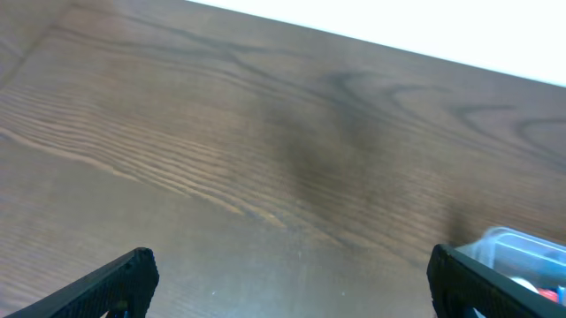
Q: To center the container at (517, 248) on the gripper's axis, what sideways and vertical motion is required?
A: 30.0 cm right; 19.2 cm down
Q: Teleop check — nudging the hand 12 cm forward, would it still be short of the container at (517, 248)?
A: yes
